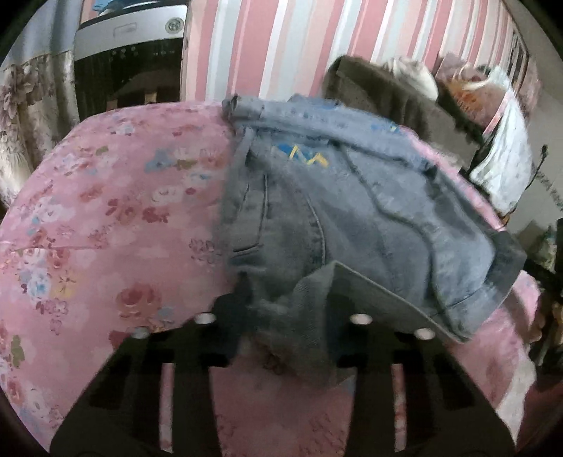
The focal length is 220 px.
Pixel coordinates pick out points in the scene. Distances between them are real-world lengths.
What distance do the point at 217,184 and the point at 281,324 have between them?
16.3 cm

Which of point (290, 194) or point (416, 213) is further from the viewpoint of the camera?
point (416, 213)

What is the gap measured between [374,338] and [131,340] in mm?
92

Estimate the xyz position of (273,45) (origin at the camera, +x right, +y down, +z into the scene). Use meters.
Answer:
(-0.032, -0.756, 0.680)

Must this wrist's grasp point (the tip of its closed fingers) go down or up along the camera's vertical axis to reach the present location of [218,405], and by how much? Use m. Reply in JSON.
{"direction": "down", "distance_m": 0.070}

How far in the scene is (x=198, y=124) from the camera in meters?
0.33

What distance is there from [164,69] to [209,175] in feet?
1.61

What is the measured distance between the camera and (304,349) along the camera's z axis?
0.11 meters

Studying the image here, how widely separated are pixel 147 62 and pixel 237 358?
2.229 ft

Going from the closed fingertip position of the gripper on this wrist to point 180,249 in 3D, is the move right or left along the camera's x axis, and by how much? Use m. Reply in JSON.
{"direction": "left", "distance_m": 0.080}

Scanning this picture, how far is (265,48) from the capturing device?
2.243 feet

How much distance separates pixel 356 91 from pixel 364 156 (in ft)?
1.98

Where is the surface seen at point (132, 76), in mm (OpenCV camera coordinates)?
(-423, -423, 394)

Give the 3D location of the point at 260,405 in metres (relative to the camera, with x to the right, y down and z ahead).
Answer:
(-0.012, 0.106, 0.095)

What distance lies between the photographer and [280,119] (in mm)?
298

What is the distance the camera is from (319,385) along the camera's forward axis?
0.352 ft

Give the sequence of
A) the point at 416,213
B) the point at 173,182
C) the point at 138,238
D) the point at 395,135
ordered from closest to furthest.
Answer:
the point at 138,238 → the point at 173,182 → the point at 416,213 → the point at 395,135

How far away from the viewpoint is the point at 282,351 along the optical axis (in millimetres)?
113

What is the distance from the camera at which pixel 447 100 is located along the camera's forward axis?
63.0 cm

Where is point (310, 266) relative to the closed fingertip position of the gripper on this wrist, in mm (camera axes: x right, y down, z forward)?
(20, -7, 11)

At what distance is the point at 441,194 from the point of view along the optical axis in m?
0.29

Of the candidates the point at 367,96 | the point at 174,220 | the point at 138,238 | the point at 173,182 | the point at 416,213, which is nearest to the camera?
the point at 138,238

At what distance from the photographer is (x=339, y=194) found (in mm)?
224

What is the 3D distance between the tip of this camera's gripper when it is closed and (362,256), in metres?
0.07

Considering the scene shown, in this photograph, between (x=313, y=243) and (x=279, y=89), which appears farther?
(x=279, y=89)

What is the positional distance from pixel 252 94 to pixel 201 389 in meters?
1.02

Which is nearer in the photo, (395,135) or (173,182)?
(173,182)
